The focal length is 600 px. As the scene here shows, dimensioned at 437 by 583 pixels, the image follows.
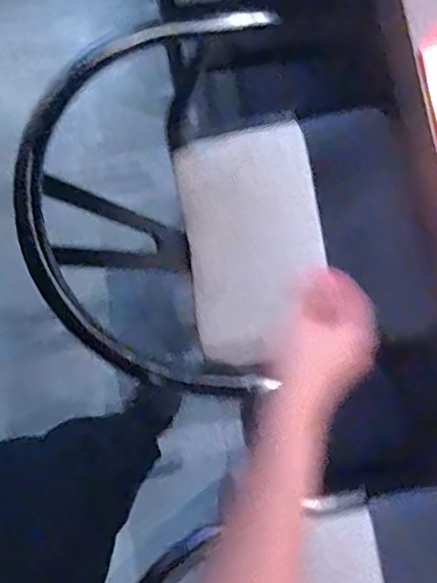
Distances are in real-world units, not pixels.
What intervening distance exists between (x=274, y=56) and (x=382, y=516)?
946mm

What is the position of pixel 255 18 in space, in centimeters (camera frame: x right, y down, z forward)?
(5.3, -38.1, 83.1)

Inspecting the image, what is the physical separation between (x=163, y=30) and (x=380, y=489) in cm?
74.2

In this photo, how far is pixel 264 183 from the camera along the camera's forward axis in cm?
103.2

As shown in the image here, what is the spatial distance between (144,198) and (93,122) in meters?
0.211

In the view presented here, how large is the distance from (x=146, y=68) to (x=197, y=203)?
1.600 feet

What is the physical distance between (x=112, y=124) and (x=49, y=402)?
0.664 m

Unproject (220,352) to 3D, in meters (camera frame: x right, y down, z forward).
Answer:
(0.005, 0.100, 0.996)

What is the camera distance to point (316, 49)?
1179 millimetres

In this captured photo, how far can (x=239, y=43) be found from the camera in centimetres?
127.6

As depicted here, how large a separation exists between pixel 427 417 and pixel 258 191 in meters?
0.468

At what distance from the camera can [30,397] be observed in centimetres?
143.2

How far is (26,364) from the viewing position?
1423 millimetres

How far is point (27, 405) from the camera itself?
1433 mm

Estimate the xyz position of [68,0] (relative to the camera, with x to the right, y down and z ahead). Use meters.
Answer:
(-0.406, -0.800, 1.679)

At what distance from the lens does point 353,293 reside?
521 mm

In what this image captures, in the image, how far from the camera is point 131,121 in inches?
56.49

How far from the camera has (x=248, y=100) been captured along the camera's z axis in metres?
1.371
